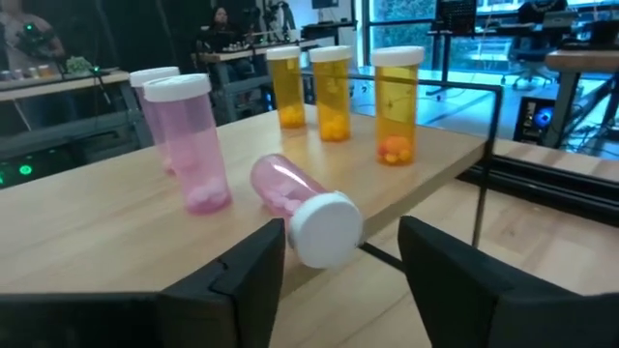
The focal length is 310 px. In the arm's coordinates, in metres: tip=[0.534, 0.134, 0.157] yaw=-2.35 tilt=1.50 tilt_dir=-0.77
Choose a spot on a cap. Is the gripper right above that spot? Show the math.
Cap: at (325, 232)
Where the gripper would land: (341, 231)
Gap right in the picture ≈ -0.006 m
Gap up in the picture ≈ -0.002 m
Picture right, in the arm's axes = (cos(yaw), sin(yaw)) = (cos(-2.35), sin(-2.35)) = (-0.703, -0.711)
Picture up, in the arm's axes = (-sin(yaw), cos(yaw)) = (0.711, -0.703)
Move = gap right × picture right + gap up × picture up = -0.006 × (-0.703, -0.711) + (-0.002) × (0.711, -0.703) = (0.003, 0.006) m
New position = tip + move = (0.534, 0.134) + (0.003, 0.006) = (0.537, 0.140) m
Length of the move = √(0.003² + 0.006²) = 0.007 m
Lined up (within 0.02 m)? 0.007 < 0.02, so yes
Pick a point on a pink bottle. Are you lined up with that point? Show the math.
Pink bottle: at (321, 214)
Where the gripper would land: (341, 231)
Gap right in the picture ≈ -0.007 m
Gap up in the picture ≈ -0.001 m
Picture right, in the arm's axes = (cos(yaw), sin(yaw)) = (cos(-2.35), sin(-2.35)) = (-0.703, -0.711)
Picture up, in the arm's axes = (-sin(yaw), cos(yaw)) = (0.711, -0.703)
Move = gap right × picture right + gap up × picture up = -0.007 × (-0.703, -0.711) + (-0.001) × (0.711, -0.703) = (0.004, 0.006) m
New position = tip + move = (0.534, 0.134) + (0.004, 0.006) = (0.538, 0.140) m
Length of the move = √(0.004² + 0.006²) = 0.007 m
Lined up (within 0.02 m)? 0.007 < 0.02, so yes
